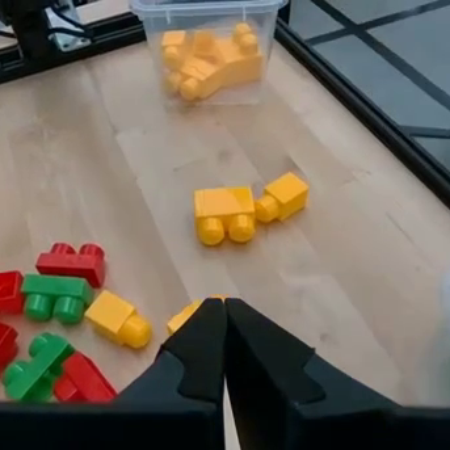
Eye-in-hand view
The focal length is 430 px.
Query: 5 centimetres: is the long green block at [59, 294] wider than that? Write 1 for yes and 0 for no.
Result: 0
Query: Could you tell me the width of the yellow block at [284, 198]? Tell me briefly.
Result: The yellow block at [284, 198]: about 4.1 centimetres.
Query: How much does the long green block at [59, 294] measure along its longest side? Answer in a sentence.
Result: It's about 6.2 centimetres long.
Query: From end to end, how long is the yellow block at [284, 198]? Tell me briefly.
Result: Roughly 6.4 centimetres at its longest.
